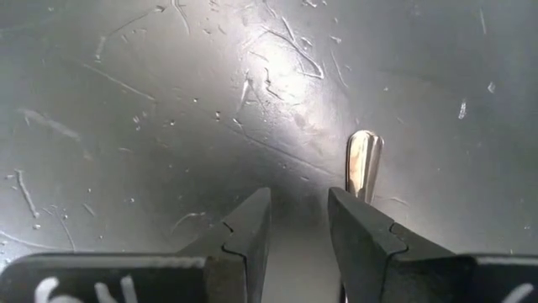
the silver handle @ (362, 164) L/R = Right
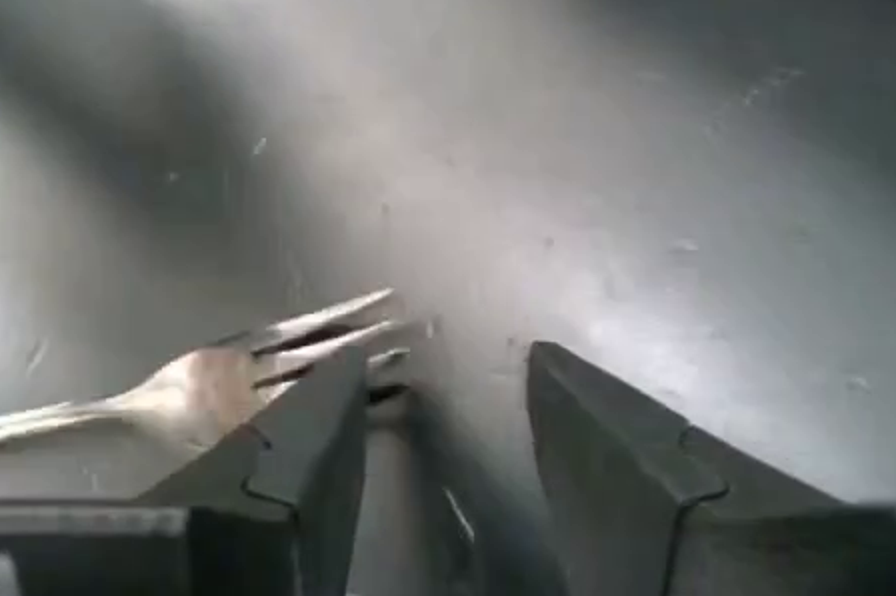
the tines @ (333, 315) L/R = Left
